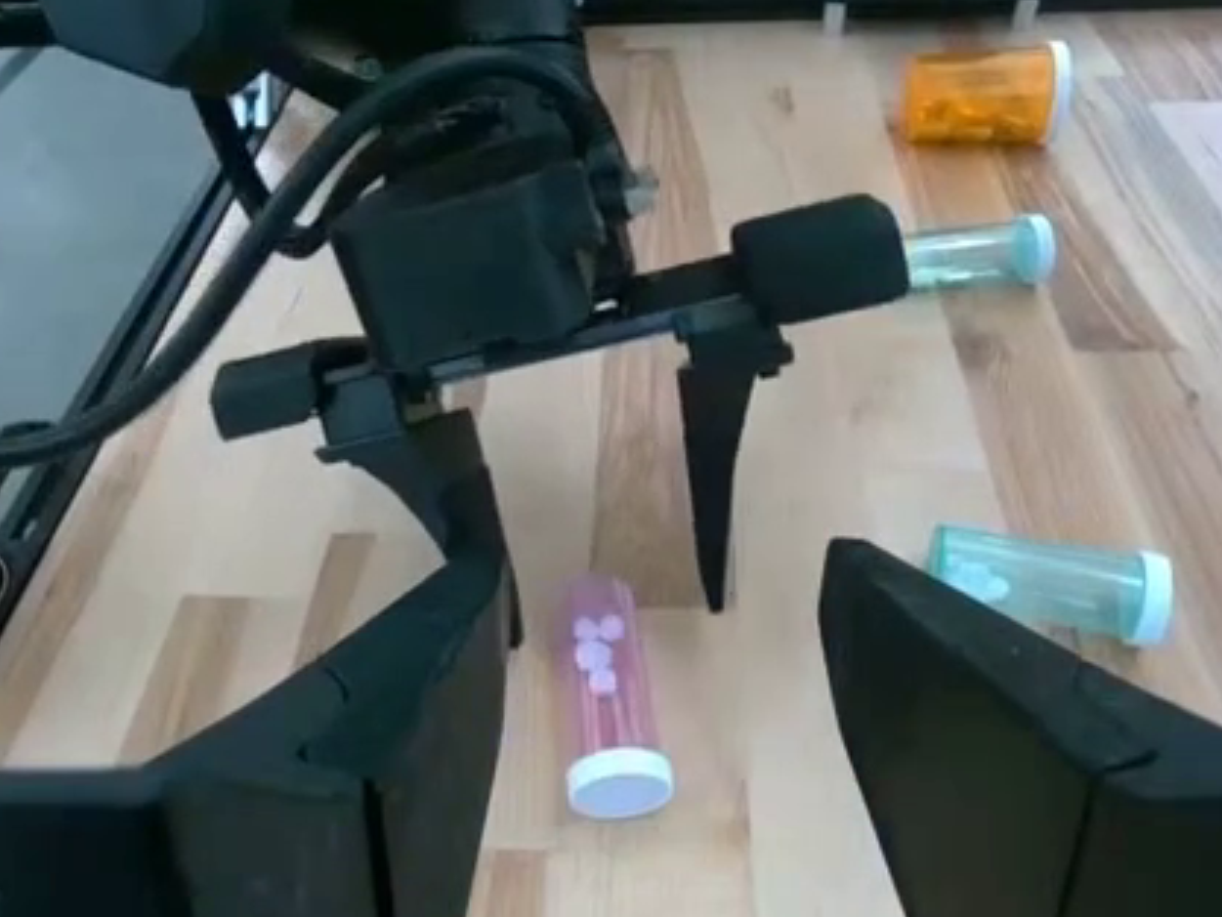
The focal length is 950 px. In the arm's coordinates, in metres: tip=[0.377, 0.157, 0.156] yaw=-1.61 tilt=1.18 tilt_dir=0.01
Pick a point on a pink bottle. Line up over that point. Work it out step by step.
Pink bottle: at (619, 780)
Spot straight below the gripper: below the picture
Gap right in the picture: about -0.015 m
Gap up in the picture: about 0.046 m
Picture right, in the arm's axes = (cos(yaw), sin(yaw)) = (cos(-1.61), sin(-1.61)) = (-0.039, -0.999)
Picture up, in the arm's axes = (-sin(yaw), cos(yaw)) = (0.999, -0.039)
Move = gap right * picture right + gap up * picture up = -0.015 * (-0.039, -0.999) + 0.046 * (0.999, -0.039) = (0.047, 0.013) m
Goal = tip + move = (0.377, 0.157) + (0.047, 0.013) = (0.424, 0.170) m
Length of the move = sqrt(0.047^2 + 0.013^2) = 0.049 m
Already lined up (within 0.02 m)? 0.049 >= 0.02, so no
